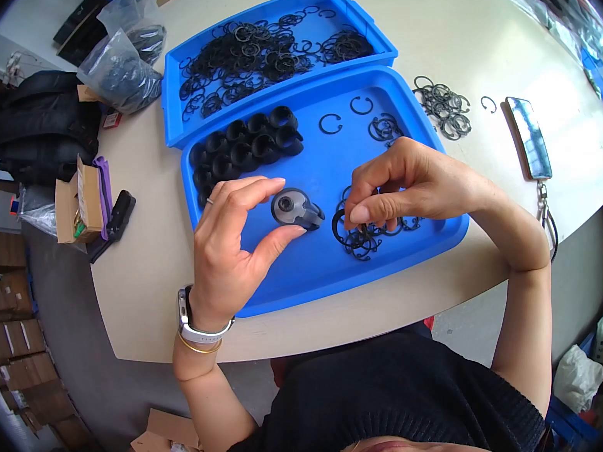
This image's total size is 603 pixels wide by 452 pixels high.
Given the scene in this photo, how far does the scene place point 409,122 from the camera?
30.5cm

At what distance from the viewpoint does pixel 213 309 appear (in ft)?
0.63

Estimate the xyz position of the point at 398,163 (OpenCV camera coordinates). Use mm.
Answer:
(73, -47, 163)

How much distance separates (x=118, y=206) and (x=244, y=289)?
41.6 centimetres

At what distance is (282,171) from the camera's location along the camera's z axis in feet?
1.16

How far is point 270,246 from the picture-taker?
20.0cm

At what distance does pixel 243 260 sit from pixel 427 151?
171mm

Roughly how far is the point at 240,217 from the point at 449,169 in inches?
6.32

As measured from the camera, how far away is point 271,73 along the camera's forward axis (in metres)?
0.36

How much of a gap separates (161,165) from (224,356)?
0.38 metres

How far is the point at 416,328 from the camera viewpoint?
0.41m

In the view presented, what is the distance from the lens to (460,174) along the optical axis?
0.490ft

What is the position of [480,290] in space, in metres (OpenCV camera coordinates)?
(0.276, 0.102, 0.280)

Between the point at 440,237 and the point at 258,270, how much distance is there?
0.815 feet

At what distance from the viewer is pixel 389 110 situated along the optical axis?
0.32m

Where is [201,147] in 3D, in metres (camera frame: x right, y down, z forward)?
(-0.162, -0.126, 0.344)

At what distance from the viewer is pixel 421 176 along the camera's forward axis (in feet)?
0.52

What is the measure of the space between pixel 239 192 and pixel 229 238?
3.4 cm
